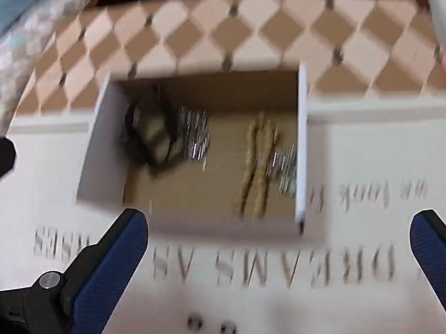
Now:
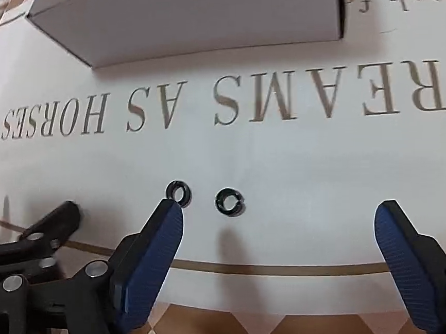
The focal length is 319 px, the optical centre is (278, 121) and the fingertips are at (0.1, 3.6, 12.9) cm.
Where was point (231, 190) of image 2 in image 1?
[229, 323]
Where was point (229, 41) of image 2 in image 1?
[226, 228]
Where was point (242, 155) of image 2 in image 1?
[235, 303]
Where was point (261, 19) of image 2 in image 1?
[249, 227]
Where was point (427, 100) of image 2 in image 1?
[352, 277]
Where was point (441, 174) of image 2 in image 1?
[355, 322]
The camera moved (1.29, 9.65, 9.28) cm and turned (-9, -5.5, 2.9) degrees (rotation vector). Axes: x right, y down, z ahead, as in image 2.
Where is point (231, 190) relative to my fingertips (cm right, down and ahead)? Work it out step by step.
Match in image 1: (229, 323)
Lens distortion: too large to triangulate
Depth ≈ 15.3 cm
Right of the camera = (x − centre x) × depth ÷ focal length = (231 − 278) × 15.3 ÷ 319 = -2.3 cm
Down from the camera = (y − centre y) × depth ÷ focal length = (190 − 121) × 15.3 ÷ 319 = 3.3 cm
From the fingertips = (right, down, depth) − fingertips = (-2.3, 3.3, 15.3) − (0.1, 3.6, 12.9) = (-2.4, -0.3, 2.4) cm
Would the fingertips close on that exact spot? no
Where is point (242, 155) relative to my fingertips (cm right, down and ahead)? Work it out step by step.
Match in image 1: (235, 303)
Lens distortion: too large to triangulate
Depth ≈ 15.9 cm
Right of the camera = (x − centre x) × depth ÷ focal length = (242 − 278) × 15.9 ÷ 319 = -1.8 cm
Down from the camera = (y − centre y) × depth ÷ focal length = (155 − 121) × 15.9 ÷ 319 = 1.7 cm
From the fingertips = (right, down, depth) − fingertips = (-1.8, 1.7, 15.9) − (0.1, 3.6, 12.9) = (-1.9, -1.9, 3.0) cm
Would the fingertips close on that exact spot? no
